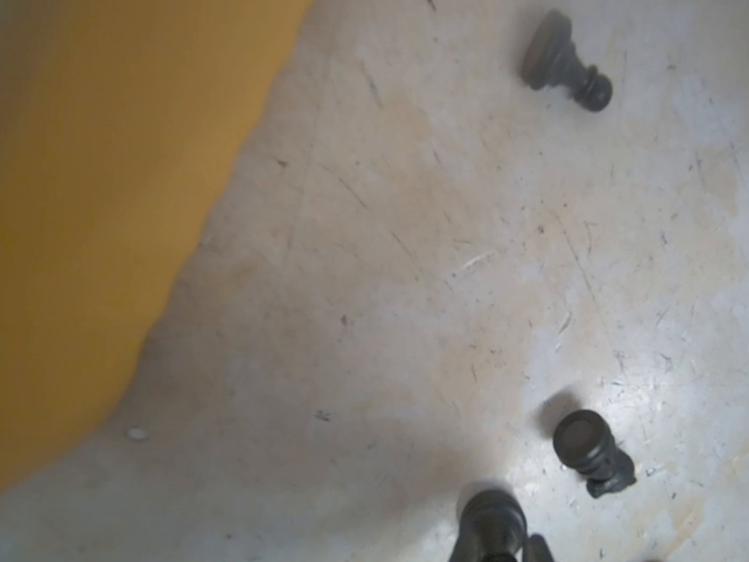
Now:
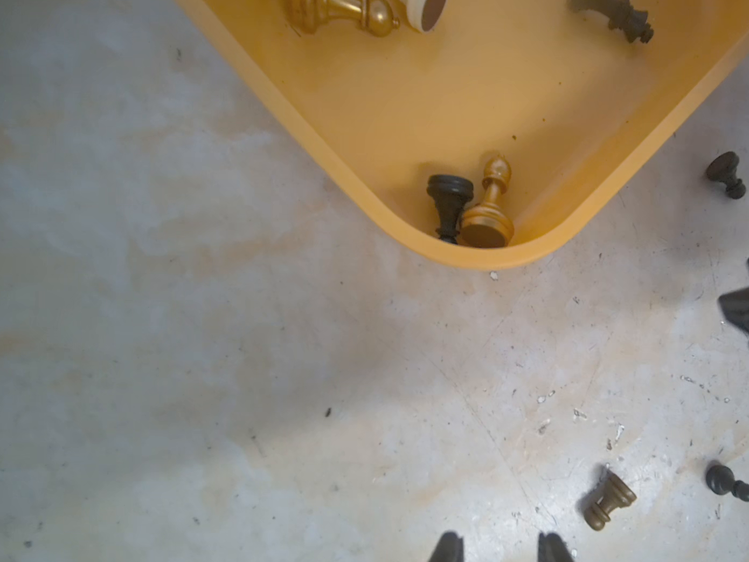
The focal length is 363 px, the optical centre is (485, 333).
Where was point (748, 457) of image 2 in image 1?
[701, 536]
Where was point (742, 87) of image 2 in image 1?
out of view
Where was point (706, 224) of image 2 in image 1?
[552, 184]
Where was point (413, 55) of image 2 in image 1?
out of view
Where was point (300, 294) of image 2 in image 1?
out of view
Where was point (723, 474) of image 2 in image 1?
out of view
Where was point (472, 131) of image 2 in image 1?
out of view
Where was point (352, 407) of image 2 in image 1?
out of view
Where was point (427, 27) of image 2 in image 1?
out of view
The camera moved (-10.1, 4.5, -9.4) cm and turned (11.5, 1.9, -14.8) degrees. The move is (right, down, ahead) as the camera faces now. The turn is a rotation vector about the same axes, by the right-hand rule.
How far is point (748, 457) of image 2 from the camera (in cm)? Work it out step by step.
Match in image 1: (701, 536)
Lens distortion: small, but non-square pixels can throw off triangulation
Depth ≈ 21.1 cm
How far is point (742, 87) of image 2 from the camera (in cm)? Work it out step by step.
Match in image 1: out of view, so can't triangulate
Depth ≈ 20.8 cm
